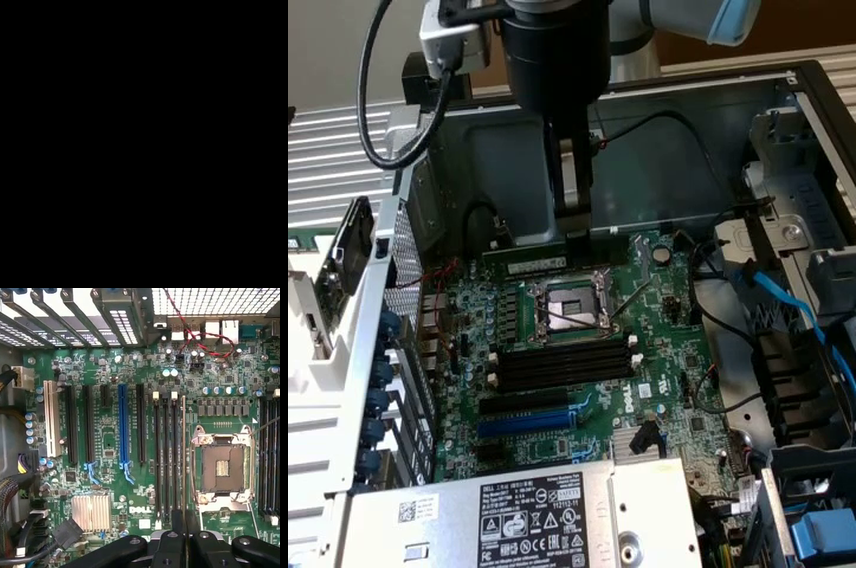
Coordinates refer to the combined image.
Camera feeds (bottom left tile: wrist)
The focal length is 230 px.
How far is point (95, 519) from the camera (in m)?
0.28
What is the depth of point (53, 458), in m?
0.27
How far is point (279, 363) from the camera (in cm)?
26.9
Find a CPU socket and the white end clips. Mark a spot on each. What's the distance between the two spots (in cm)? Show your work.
CPU socket: at (221, 469), depth ≈ 27.6 cm
White end clips: at (155, 395), depth ≈ 25.2 cm
Gap in the image plane ≈ 11.5 cm
Depth gap = 27.6 − 25.2 = 2.4 cm
Distance = √(gap in the image plane² + depth gap²) = √(11.5² + 2.4²) = 11.7 cm
